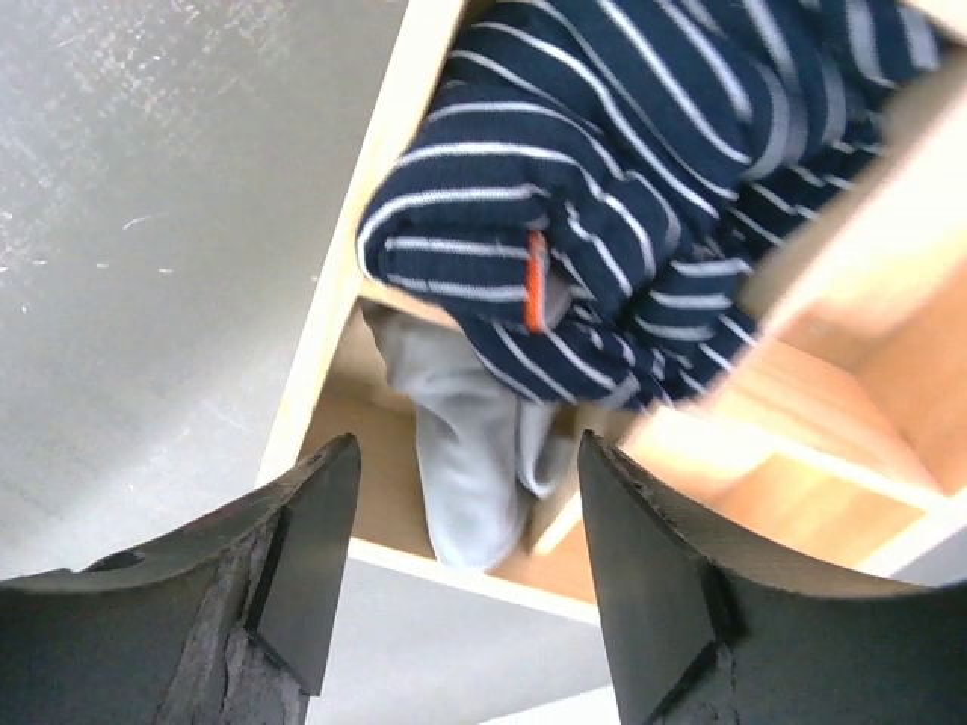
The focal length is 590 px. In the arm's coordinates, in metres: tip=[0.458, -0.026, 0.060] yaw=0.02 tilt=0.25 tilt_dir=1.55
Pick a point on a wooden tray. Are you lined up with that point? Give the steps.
Wooden tray: at (333, 302)
Spot straight below the gripper: (468, 447)
Gap right in the picture: about -0.025 m
Gap up in the picture: about 0.049 m
Picture right, in the arm's axes = (cos(yaw), sin(yaw)) = (cos(0.02), sin(0.02)) = (1.000, 0.020)
Picture up, in the arm's axes = (-sin(yaw), cos(yaw)) = (-0.020, 1.000)
Move = gap right * picture right + gap up * picture up = -0.025 * (1.000, 0.020) + 0.049 * (-0.020, 1.000) = (-0.026, 0.049) m
Target = tip + move = (0.458, -0.026) + (-0.026, 0.049) = (0.432, 0.023) m
Length of the move = sqrt((-0.026)^2 + 0.049^2) = 0.055 m
Lined up (within 0.02 m)? 0.055 >= 0.02, so no
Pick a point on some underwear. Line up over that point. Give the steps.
Underwear: at (461, 453)
Spot straight below the gripper: (468, 447)
Gap right in the picture: about -0.001 m
Gap up in the picture: about 0.004 m
Picture right, in the arm's axes = (cos(yaw), sin(yaw)) = (cos(0.02), sin(0.02)) = (1.000, 0.020)
Picture up, in the arm's axes = (-sin(yaw), cos(yaw)) = (-0.020, 1.000)
Move = gap right * picture right + gap up * picture up = -0.001 * (1.000, 0.020) + 0.004 * (-0.020, 1.000) = (-0.001, 0.004) m
Target = tip + move = (0.458, -0.026) + (-0.001, 0.004) = (0.457, -0.022) m
Length of the move = sqrt((-0.001)^2 + 0.004^2) = 0.004 m
Lined up to begin with (within 0.02 m)? 0.004 < 0.02, so yes
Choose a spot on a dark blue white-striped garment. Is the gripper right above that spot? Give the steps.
Dark blue white-striped garment: at (635, 166)
Spot straight below the gripper: (468, 447)
Gap right in the picture: about 0.027 m
Gap up in the picture: about 0.074 m
Picture right, in the arm's axes = (cos(yaw), sin(yaw)) = (cos(0.02), sin(0.02)) = (1.000, 0.020)
Picture up, in the arm's axes = (-sin(yaw), cos(yaw)) = (-0.020, 1.000)
Move = gap right * picture right + gap up * picture up = 0.027 * (1.000, 0.020) + 0.074 * (-0.020, 1.000) = (0.026, 0.075) m
Target = tip + move = (0.458, -0.026) + (0.026, 0.075) = (0.484, 0.049) m
Length of the move = sqrt(0.026^2 + 0.075^2) = 0.079 m
Lined up (within 0.02 m)? 0.079 >= 0.02, so no
